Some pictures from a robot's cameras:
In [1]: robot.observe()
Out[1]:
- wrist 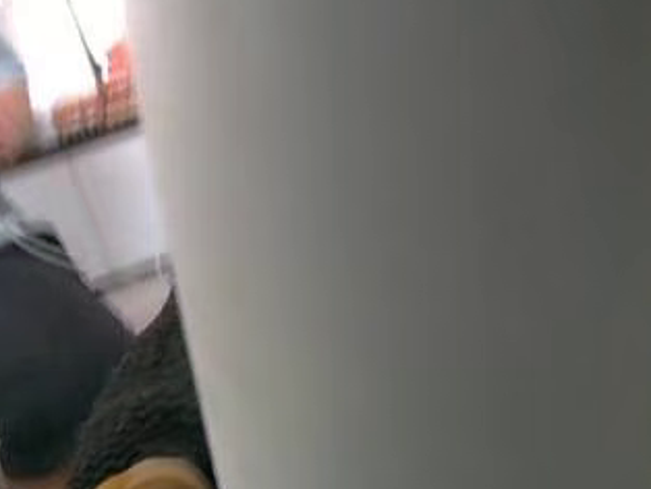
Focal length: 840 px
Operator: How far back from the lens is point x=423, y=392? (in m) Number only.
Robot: 0.057
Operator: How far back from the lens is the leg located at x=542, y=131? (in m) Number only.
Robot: 0.049
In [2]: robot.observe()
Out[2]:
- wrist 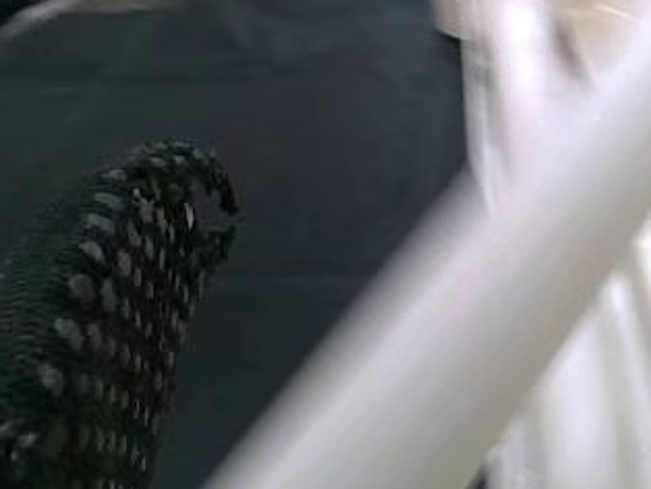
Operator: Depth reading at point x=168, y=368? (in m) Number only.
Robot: 0.085
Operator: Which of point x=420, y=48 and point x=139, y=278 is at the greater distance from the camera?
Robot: point x=420, y=48
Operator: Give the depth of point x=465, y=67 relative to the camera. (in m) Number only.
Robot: 0.444
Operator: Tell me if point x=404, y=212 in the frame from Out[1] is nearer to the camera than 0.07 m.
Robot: yep
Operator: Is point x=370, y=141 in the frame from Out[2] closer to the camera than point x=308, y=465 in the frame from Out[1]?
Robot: nope
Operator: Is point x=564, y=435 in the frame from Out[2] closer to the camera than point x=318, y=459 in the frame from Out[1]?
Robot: nope
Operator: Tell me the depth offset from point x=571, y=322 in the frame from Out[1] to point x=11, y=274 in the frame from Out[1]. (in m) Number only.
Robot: 0.958
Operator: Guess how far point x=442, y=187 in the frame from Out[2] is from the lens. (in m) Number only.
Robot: 0.363
